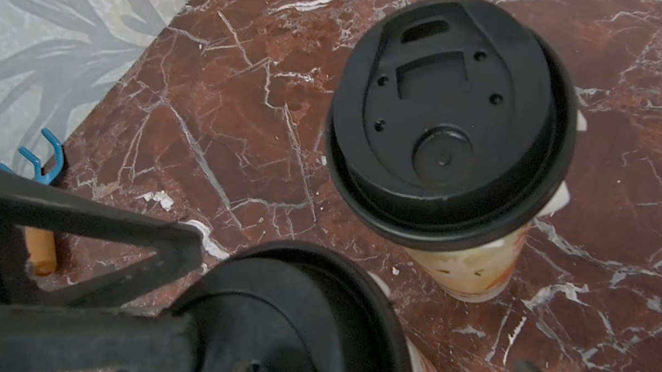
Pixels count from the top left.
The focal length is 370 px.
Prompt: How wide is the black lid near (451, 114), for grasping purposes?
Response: 8.0 centimeters

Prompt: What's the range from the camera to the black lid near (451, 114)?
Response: 12.0 centimeters

